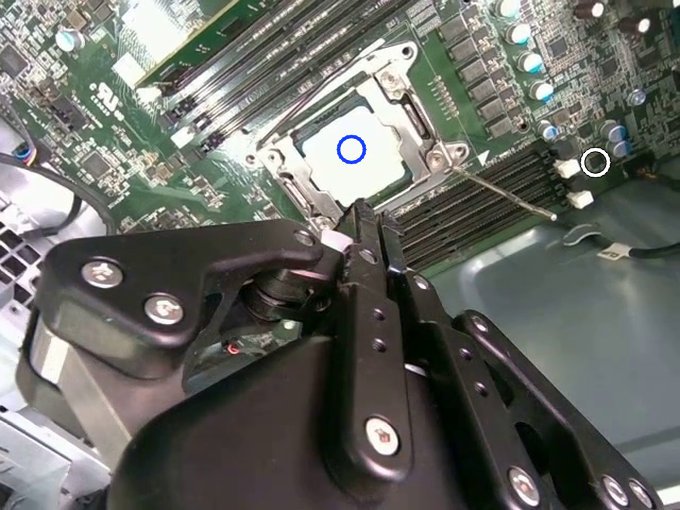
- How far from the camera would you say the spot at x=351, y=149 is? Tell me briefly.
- The depth at the spot at x=351, y=149 is 8.3 inches.
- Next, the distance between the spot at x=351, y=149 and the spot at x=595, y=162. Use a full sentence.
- Taking depth into account, the spot at x=351, y=149 and the spot at x=595, y=162 are 5.0 inches apart.
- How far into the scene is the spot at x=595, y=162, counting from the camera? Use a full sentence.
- In camera coordinates, the spot at x=595, y=162 has a depth of 8.5 inches.
